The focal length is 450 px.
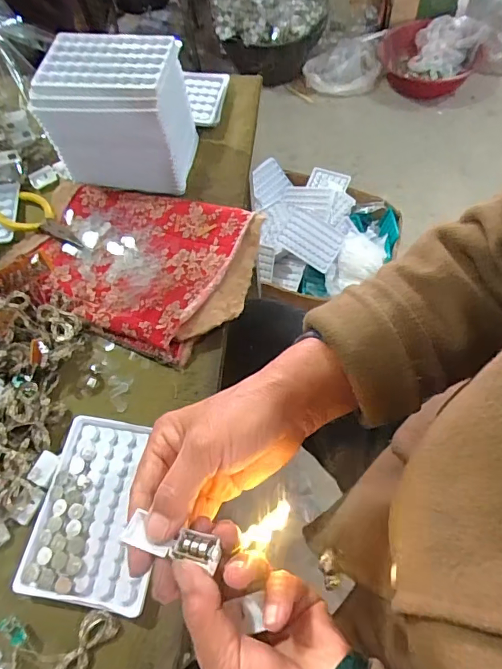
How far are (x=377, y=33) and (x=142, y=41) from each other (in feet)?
5.13

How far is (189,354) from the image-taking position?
0.40 m

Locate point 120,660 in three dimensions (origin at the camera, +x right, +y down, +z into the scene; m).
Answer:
(-0.088, 0.219, 0.304)

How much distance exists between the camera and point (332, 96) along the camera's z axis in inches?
64.67

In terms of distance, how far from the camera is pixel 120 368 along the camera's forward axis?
1.330 ft

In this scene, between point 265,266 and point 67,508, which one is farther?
point 265,266

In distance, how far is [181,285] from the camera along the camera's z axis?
0.43 metres

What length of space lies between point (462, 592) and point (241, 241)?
1.082 feet

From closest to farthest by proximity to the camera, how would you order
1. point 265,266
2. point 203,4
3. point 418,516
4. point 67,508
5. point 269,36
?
point 418,516
point 67,508
point 265,266
point 269,36
point 203,4

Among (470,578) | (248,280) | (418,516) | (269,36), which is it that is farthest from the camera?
(269,36)

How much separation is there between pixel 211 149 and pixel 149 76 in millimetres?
128

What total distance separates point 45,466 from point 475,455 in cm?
30.7

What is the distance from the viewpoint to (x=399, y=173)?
1454 millimetres

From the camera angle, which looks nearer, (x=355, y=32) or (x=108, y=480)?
(x=108, y=480)

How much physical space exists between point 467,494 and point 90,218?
16.46 inches

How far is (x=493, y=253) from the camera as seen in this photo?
11.62 inches

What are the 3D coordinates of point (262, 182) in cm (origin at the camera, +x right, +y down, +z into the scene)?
(2.6, -34.3, 102.0)

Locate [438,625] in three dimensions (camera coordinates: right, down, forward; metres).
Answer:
(0.086, 0.134, 0.209)

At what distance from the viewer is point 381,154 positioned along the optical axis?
1.52 metres

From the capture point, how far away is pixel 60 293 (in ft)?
1.39

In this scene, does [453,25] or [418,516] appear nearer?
[418,516]

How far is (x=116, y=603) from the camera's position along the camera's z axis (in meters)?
0.31

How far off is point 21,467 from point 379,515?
0.28m
